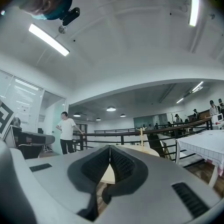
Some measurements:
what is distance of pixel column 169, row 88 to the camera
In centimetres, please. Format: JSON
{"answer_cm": 381.1}
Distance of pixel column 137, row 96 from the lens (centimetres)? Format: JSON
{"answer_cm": 500.8}
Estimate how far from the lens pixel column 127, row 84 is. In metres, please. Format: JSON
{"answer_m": 1.703}
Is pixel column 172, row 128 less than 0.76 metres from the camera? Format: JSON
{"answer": false}
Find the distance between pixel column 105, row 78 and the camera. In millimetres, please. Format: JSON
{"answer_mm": 2036}
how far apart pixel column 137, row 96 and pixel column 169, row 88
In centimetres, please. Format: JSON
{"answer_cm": 249.6}
